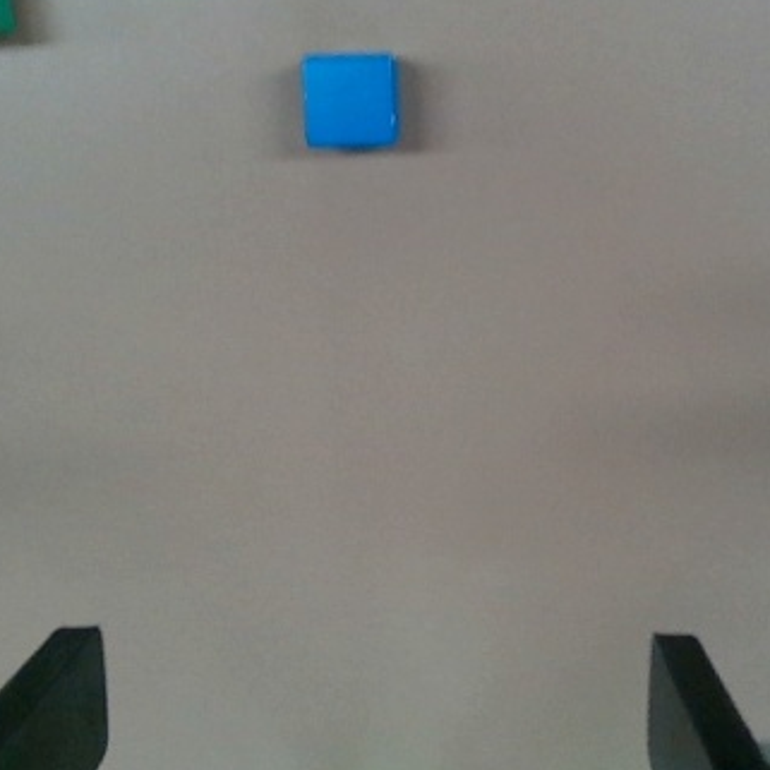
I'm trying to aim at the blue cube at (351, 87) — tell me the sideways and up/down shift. 39 mm to the left, 144 mm up
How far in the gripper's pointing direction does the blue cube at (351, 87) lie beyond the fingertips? Roughly 356 mm
